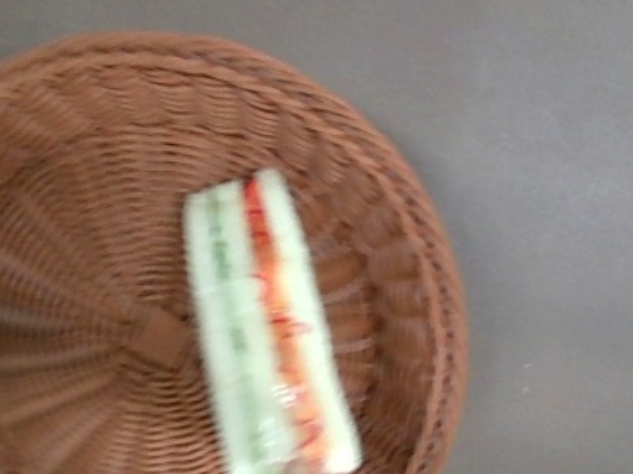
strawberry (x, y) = Not in frame
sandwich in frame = 1
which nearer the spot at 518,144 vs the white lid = No white lid visible
